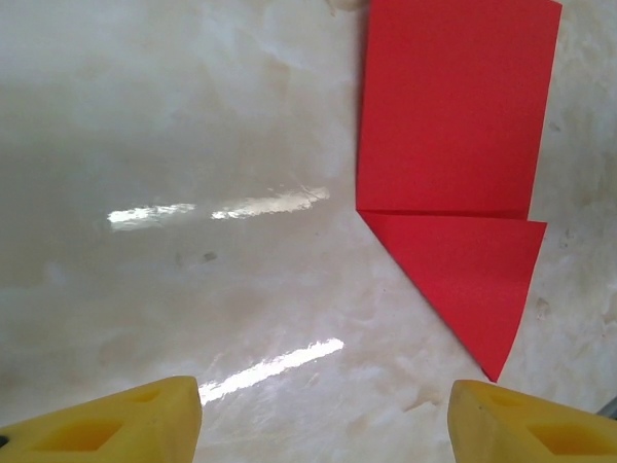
Q: Quick one: fingertip distance to the red paper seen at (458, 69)? I need it in mm. Return JSON.
A: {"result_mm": 147}
